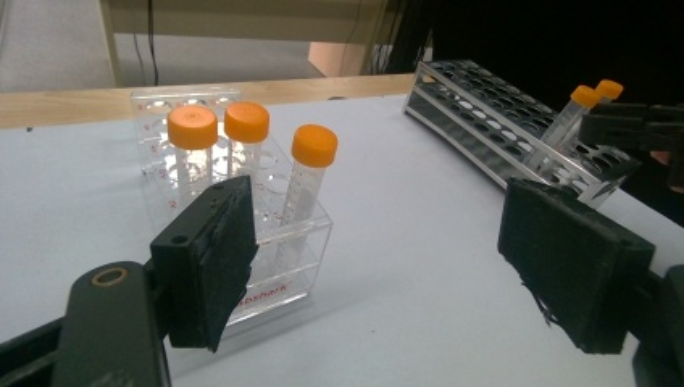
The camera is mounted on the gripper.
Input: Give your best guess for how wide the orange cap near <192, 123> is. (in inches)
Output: 0.8
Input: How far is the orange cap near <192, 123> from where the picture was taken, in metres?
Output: 0.148
